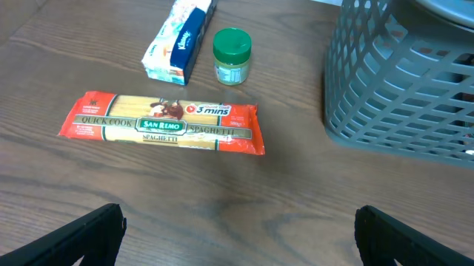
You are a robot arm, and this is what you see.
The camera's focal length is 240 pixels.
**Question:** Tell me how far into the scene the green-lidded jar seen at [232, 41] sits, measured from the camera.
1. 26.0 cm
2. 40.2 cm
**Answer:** 2. 40.2 cm

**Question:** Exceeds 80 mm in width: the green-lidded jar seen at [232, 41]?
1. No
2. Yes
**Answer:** 1. No

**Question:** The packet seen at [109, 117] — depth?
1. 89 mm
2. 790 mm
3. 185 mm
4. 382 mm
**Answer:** 4. 382 mm

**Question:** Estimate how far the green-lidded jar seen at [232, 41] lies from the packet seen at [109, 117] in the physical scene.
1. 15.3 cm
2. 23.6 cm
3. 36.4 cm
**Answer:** 2. 23.6 cm

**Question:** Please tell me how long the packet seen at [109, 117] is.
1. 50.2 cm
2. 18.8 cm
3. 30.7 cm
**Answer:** 3. 30.7 cm

